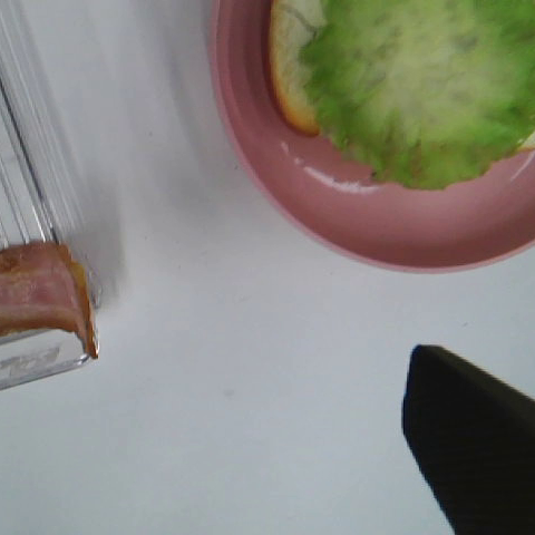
the bacon forward separation from the gripper tips along the gripper's pointing direction: 15.4 cm.
lateral correction for the bacon: Left.
hand lateral shift for the plate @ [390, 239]: 10.6 cm to the right.
remaining gripper advance to the plate: 16.0 cm.
